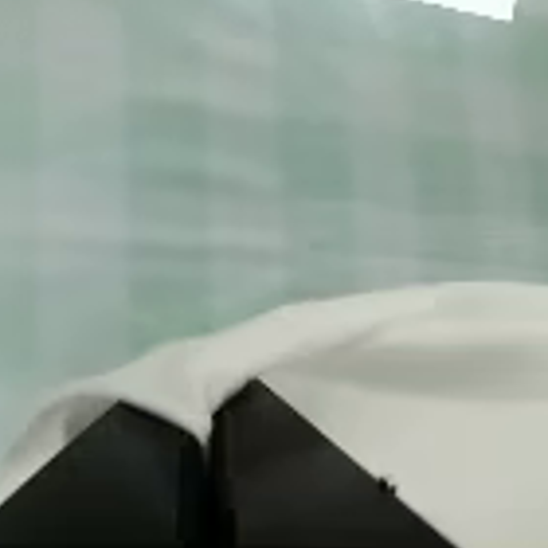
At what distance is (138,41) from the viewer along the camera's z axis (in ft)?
1.38

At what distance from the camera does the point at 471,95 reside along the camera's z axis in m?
0.52

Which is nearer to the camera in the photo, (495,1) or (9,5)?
(9,5)

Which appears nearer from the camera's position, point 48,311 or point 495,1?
point 48,311

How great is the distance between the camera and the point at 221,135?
1.411ft

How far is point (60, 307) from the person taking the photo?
37.4 cm

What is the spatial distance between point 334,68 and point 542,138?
5.47 inches

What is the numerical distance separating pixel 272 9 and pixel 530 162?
0.17 metres

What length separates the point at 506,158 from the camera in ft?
1.70

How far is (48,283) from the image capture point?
374 mm

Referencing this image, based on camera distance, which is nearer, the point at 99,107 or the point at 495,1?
the point at 99,107

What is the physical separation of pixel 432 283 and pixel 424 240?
0.02 meters

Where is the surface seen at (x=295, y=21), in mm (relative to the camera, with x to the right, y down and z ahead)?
(11, -126, 466)

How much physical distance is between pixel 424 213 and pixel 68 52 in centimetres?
19.5

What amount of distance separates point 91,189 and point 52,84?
0.160 feet

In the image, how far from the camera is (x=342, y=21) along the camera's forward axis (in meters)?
0.48

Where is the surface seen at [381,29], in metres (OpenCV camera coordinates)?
(0.056, -0.128, 0.494)

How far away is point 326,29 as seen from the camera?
475 mm

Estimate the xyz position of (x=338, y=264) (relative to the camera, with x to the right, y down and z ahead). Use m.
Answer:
(0.030, -0.005, 0.447)

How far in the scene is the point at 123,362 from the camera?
1.254ft

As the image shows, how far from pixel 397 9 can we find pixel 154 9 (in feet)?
0.47
